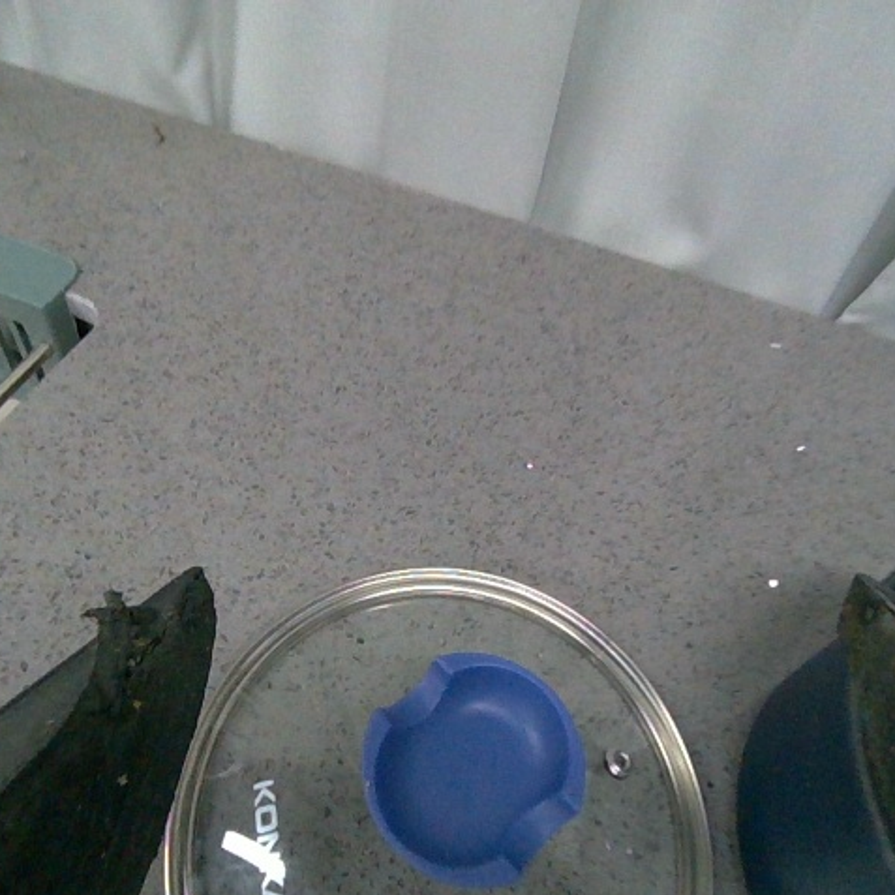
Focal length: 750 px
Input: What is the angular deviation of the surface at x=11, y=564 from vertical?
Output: 90 degrees.
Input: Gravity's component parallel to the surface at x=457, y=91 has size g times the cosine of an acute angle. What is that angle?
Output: 3 degrees.
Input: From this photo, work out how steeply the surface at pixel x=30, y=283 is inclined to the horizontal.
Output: 4 degrees.
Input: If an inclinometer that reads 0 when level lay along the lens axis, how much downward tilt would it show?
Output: 49 degrees.
